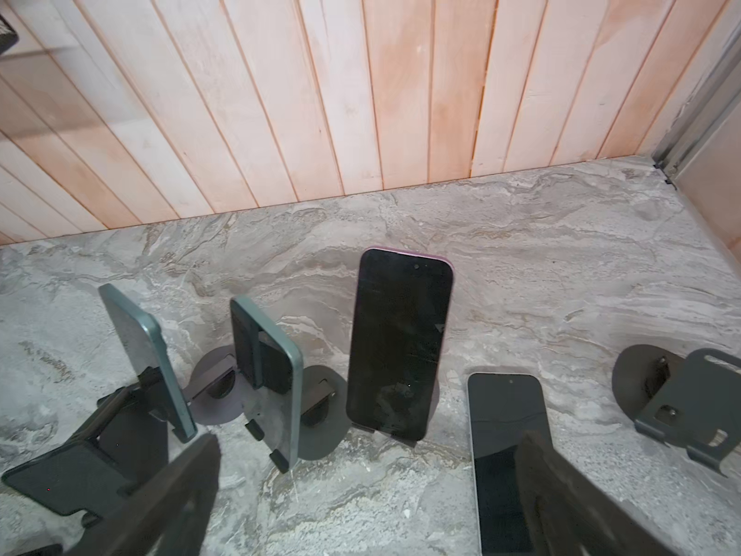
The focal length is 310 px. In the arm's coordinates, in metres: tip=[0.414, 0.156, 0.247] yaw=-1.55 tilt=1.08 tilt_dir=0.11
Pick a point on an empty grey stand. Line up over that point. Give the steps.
Empty grey stand: pixel (703, 409)
Spot straight below the gripper: (405, 483)
Offset right in the image ≈ 0.235 m
Offset up in the image ≈ 0.040 m
Image right, in the arm's axes = (cos(yaw), sin(yaw)) = (cos(-1.55), sin(-1.55)) = (0.021, -1.000)
Image up, in the arm's axes = (-sin(yaw), cos(yaw)) = (1.000, 0.021)
Move = offset right × image right + offset up × image up = 0.235 × (0.021, -1.000) + 0.040 × (1.000, 0.021) = (0.045, -0.234) m
New position = tip + move = (0.414, 0.156) + (0.045, -0.234) = (0.459, -0.078) m
Length of the move = √(0.045² + (-0.234)²) = 0.238 m
Already lined up (within 0.02 m)? 0.238 ≥ 0.02, so no
